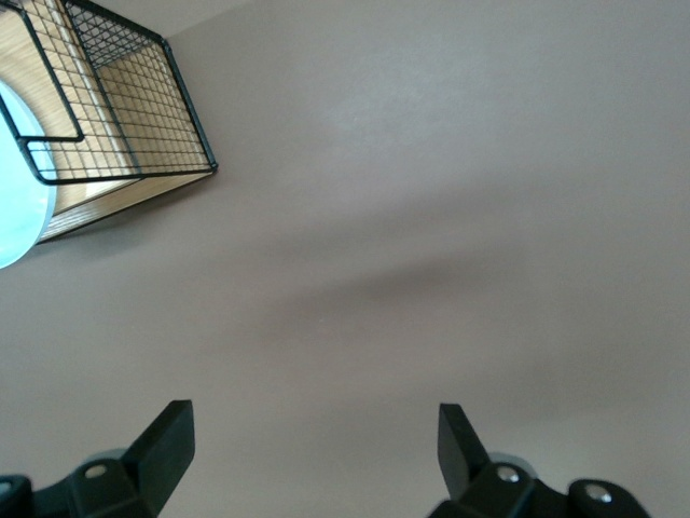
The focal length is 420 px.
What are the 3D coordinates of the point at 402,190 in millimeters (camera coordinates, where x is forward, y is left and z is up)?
(476, -63, 80)

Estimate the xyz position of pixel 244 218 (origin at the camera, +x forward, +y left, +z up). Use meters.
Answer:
(0.513, 0.127, 0.052)

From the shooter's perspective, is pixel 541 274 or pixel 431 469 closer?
pixel 541 274

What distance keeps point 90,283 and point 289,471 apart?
38.3 centimetres

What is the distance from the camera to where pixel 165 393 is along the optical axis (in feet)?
1.949

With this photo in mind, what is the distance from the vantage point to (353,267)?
19.96 inches

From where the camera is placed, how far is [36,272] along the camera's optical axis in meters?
0.580

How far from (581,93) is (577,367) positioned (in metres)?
0.309

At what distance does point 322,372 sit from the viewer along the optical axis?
54.7 centimetres

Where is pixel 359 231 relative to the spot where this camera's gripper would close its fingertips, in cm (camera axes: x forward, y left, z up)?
(33.1, -2.5, 9.4)

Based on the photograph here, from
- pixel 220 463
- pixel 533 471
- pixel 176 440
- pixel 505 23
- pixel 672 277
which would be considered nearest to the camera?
pixel 176 440

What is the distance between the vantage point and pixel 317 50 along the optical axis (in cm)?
45.4

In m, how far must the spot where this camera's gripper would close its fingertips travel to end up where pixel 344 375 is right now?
0.390

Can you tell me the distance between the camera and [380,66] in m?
0.448

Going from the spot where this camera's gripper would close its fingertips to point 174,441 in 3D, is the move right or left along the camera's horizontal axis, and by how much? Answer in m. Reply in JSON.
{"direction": "left", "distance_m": 0.045}

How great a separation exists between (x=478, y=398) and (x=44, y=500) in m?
0.497

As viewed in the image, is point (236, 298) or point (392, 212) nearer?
point (392, 212)

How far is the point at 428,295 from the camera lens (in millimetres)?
501

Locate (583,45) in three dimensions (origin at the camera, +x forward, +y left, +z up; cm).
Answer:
(41.4, -23.7, 21.5)

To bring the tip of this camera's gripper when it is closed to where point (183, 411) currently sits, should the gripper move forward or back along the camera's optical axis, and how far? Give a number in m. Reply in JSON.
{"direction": "back", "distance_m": 0.023}

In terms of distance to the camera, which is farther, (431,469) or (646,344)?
(431,469)

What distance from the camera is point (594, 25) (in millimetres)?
409

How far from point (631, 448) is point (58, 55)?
0.711m

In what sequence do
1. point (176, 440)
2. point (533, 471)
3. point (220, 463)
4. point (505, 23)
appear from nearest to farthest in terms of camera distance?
point (176, 440) → point (505, 23) → point (533, 471) → point (220, 463)

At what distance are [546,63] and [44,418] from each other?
0.836 metres

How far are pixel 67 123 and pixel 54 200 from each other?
67mm

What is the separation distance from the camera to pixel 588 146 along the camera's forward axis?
1.428ft
